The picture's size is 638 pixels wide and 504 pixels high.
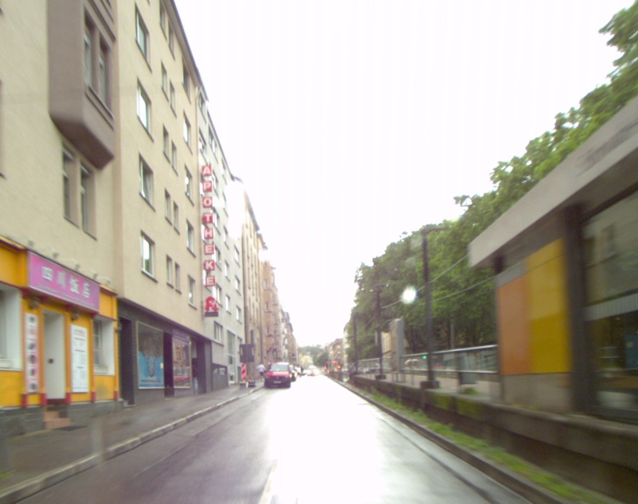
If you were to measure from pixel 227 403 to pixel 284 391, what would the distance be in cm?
1353

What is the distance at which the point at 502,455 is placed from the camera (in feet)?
24.9

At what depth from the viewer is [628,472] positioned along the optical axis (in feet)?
14.5

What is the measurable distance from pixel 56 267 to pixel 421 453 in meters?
9.41

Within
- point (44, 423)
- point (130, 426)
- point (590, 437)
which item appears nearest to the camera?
point (590, 437)

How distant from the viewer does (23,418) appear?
9.26m

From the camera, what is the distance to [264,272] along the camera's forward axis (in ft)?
231

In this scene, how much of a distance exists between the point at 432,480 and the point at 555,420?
225 centimetres

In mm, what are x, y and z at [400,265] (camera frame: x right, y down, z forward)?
(12255, 2466, 82842)

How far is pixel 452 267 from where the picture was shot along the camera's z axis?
44.9 metres

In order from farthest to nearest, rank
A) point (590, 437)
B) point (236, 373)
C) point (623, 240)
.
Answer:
point (236, 373)
point (623, 240)
point (590, 437)

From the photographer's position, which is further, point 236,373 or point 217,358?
point 236,373

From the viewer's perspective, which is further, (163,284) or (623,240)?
(163,284)

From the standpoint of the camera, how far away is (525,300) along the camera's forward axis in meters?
7.21

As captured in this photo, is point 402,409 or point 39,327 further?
point 402,409

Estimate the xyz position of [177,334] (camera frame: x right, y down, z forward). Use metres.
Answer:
(-6.47, 3.65, 22.17)

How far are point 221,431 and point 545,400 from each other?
8248mm

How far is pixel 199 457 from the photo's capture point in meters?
8.77

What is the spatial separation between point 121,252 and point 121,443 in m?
7.76

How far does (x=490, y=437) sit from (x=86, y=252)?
11.1 m

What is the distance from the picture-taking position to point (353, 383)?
112 ft

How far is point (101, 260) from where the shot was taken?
1448cm

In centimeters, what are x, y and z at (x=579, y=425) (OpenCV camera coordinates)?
(285, 192, 565)
